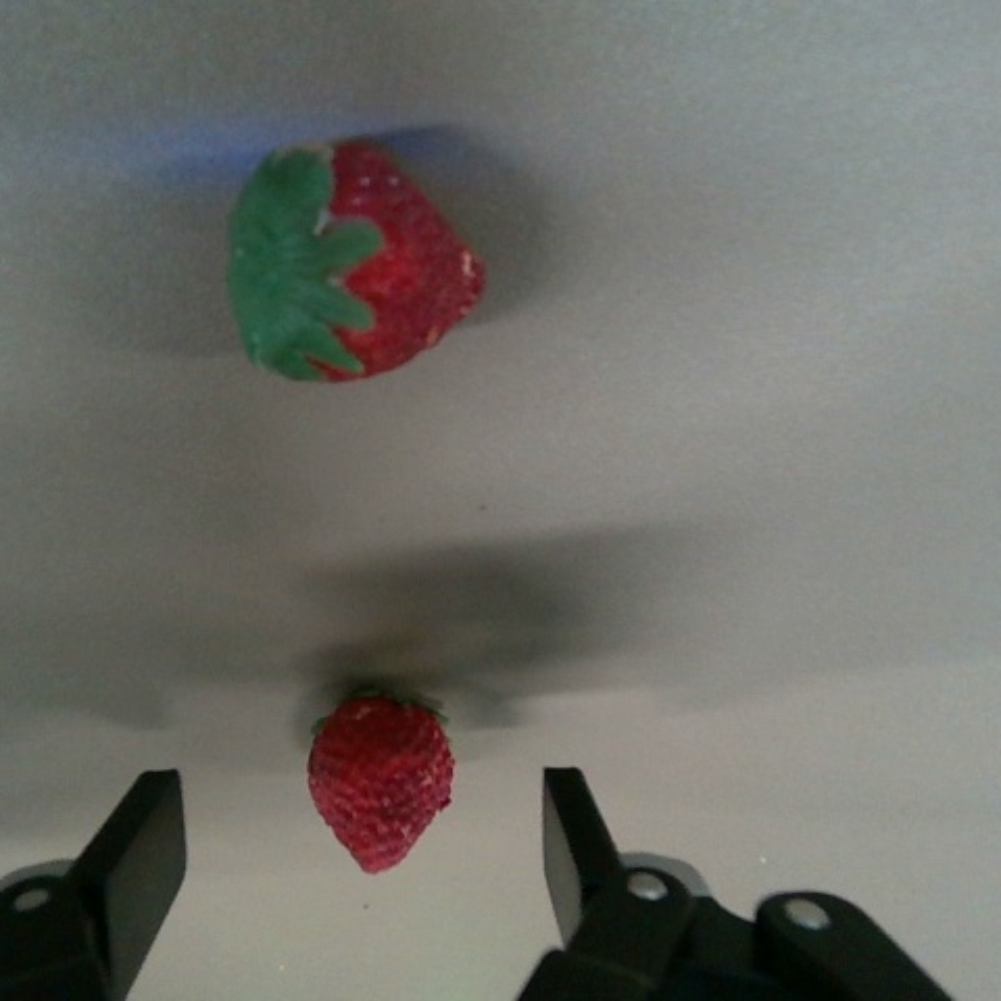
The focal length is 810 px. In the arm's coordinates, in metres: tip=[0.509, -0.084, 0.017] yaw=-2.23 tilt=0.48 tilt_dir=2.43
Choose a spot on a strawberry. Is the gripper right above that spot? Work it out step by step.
Strawberry: pixel (353, 276)
Going straight down, the gripper lands at: (363, 797)
Offset right in the picture ~ 0.004 m
Offset up in the picture ~ 0.108 m
Picture right, in the arm's axes = (cos(yaw), sin(yaw)) = (cos(-2.23), sin(-2.23)) = (-0.612, -0.790)
Picture up, in the arm's axes = (-sin(yaw), cos(yaw)) = (0.790, -0.612)
Move = offset right * picture right + offset up * picture up = 0.004 * (-0.612, -0.790) + 0.108 * (0.790, -0.612) = (0.083, -0.069) m
Target = tip + move = (0.509, -0.084) + (0.083, -0.069) = (0.592, -0.153) m
Length of the move = sqrt(0.083**2 + (-0.069)**2) = 0.108 m
Lined up (within 0.02 m)? 0.108 >= 0.02, so no
